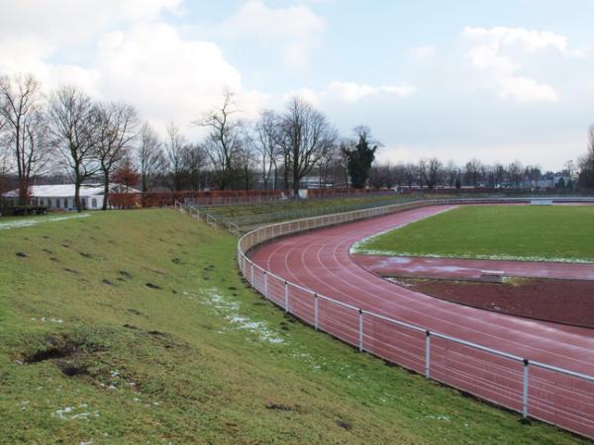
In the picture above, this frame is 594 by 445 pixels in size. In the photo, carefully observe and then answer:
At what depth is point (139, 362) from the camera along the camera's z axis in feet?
27.0

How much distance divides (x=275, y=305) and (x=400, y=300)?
221 inches

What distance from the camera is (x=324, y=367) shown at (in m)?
11.4

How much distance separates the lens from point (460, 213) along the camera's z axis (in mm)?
73500

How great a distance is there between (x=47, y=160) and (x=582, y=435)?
5849cm

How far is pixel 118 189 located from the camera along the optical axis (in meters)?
71.1

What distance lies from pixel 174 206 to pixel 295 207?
22.6m

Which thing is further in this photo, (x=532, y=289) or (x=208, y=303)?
(x=532, y=289)

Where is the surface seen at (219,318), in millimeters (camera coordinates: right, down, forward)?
(-2468, 3066, 15266)

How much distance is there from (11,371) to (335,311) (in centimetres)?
1111

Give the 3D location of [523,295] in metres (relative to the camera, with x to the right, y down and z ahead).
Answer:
(9.82, 3.16, 20.86)

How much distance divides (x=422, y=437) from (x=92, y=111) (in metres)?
56.5

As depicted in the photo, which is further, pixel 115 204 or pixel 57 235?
pixel 115 204

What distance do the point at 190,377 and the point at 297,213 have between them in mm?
49359

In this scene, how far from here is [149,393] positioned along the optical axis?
7.08m

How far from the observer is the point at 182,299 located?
1755 cm

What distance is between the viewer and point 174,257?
27.2m

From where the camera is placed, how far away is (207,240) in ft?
124

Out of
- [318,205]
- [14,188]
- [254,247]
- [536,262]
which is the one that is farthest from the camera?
[318,205]

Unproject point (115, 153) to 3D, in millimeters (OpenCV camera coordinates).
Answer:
(-21522, -8151, 56938)

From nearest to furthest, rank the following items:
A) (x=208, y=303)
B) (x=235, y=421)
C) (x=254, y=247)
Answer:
(x=235, y=421) < (x=208, y=303) < (x=254, y=247)

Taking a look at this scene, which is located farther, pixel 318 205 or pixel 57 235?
pixel 318 205

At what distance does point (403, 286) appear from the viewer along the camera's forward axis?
75.7 ft
